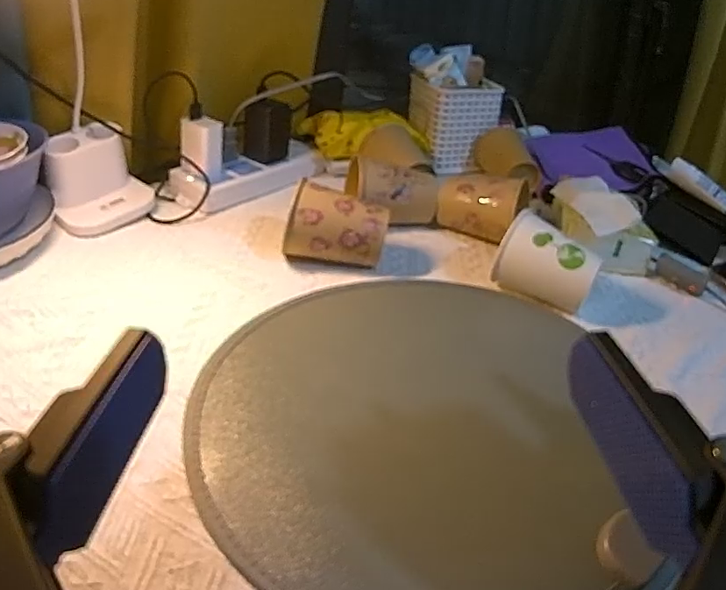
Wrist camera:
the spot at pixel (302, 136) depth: 663 millimeters
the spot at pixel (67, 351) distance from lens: 331 millimeters
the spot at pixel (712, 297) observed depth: 467 millimeters
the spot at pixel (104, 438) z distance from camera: 88 millimeters
